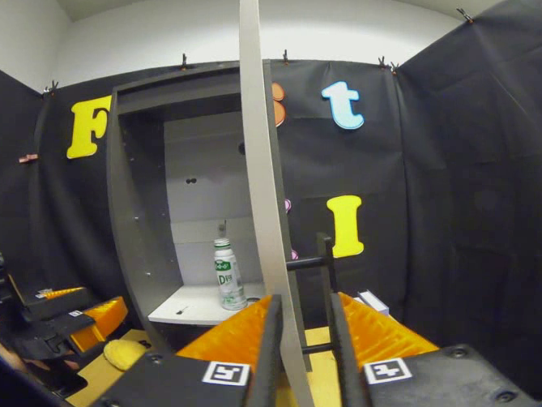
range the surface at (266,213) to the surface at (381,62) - 1331 millimeters
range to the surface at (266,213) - 135 millimeters
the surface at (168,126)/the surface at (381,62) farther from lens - The surface at (381,62)
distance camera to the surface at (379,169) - 1038 millimeters
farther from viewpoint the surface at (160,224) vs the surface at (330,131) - The surface at (330,131)
